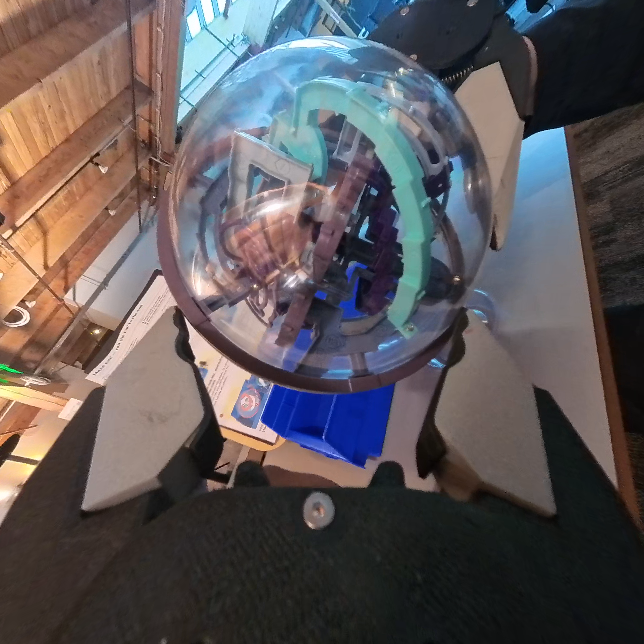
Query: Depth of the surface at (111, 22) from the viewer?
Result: 118.7 in
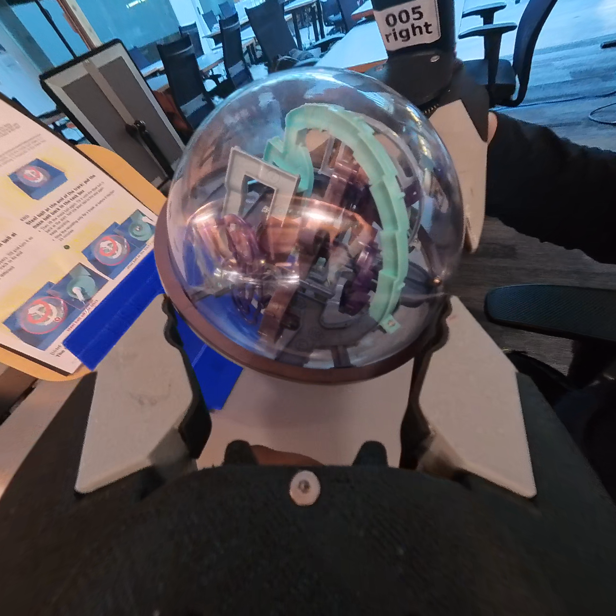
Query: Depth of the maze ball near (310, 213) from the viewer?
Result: 3.8 in
